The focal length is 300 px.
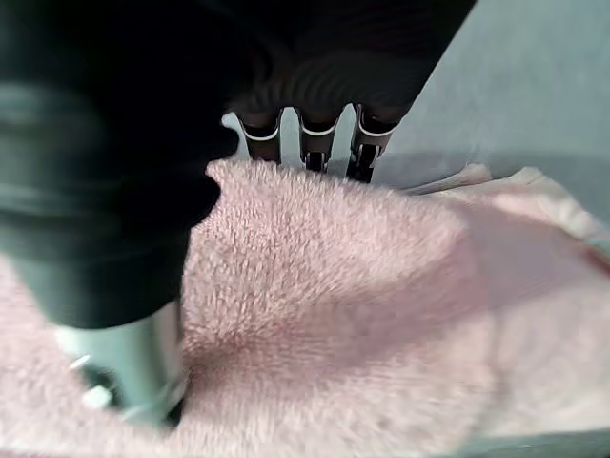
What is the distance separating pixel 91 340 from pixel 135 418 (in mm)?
36

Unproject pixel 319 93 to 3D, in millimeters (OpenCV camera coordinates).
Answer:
(9, -43, 87)

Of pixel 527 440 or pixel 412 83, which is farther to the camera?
pixel 527 440

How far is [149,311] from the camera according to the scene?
0.247 ft

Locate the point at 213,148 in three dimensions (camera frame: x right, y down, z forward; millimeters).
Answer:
(-18, -22, 70)

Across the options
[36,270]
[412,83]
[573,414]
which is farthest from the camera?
[573,414]

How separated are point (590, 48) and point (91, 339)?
27.3 centimetres

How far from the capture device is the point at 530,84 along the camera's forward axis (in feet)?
0.577

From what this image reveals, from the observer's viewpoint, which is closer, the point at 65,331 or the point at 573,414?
the point at 65,331

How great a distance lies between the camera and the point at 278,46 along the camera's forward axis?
0.225 ft

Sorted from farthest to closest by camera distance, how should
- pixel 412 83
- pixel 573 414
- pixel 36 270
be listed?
pixel 573 414
pixel 412 83
pixel 36 270

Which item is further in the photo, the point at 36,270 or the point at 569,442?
the point at 569,442

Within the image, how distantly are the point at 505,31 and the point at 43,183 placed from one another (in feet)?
0.719

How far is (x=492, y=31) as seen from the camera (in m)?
0.161

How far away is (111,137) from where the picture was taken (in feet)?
0.167

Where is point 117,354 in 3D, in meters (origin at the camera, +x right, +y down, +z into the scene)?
(-0.043, 0.027, 0.074)

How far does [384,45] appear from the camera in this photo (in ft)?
0.249

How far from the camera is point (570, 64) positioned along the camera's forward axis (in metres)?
0.170

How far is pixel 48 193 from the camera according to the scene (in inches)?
2.11

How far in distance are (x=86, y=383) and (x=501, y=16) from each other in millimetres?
242

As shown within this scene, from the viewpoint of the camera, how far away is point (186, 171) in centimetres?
6.6
